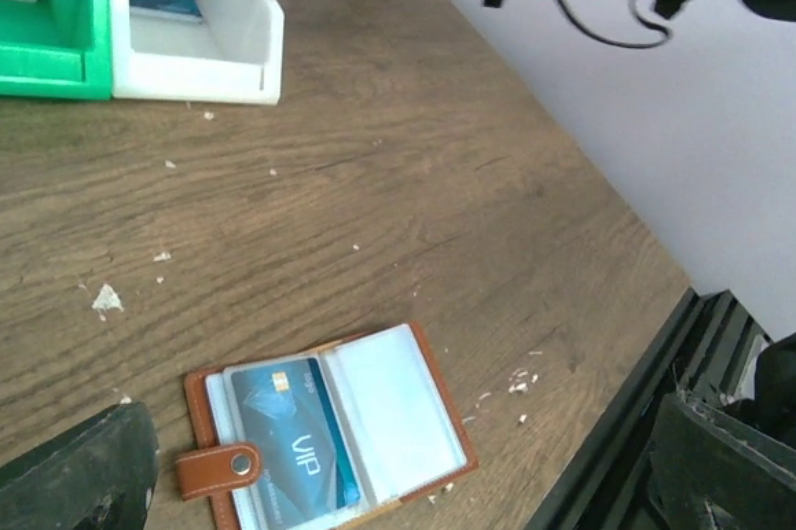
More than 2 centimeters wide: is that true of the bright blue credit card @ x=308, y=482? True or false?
True
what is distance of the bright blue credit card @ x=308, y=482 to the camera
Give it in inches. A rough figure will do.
11 inches
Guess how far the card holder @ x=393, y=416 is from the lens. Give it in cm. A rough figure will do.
33 centimeters
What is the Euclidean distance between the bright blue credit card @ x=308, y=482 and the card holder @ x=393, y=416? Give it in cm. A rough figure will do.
6 centimeters
